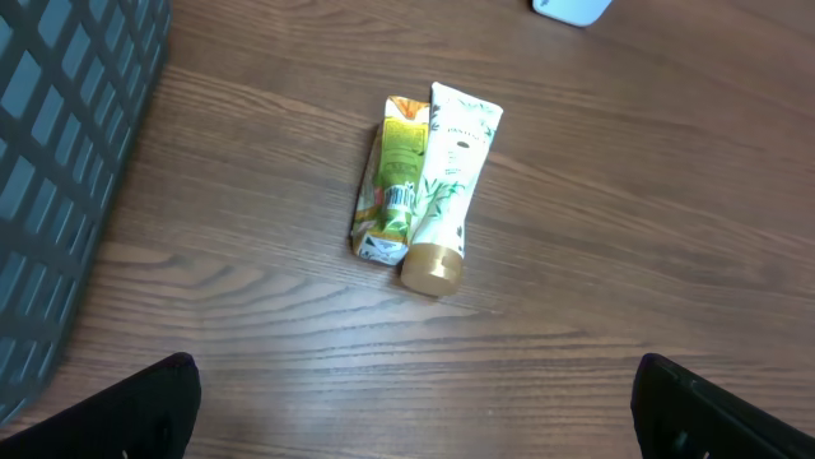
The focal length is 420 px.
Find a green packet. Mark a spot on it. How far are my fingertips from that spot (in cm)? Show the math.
Where the fingertips would meet: at (405, 376), depth ≈ 9.5 cm
Green packet: at (386, 221), depth ≈ 30.5 cm
Ahead = object depth - fingertip depth = 30.5 - 9.5 = 21.0 cm
Right of the fingertips ≈ -1.6 cm
Down from the fingertips ≈ -4.0 cm
Total distance = √(ahead² + right² + down²) = √(21.0² + (-1.6)² + (-4.0)²) = 21.4 cm
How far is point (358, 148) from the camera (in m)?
0.384
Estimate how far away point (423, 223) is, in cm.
33.4
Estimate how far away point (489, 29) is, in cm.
47.5
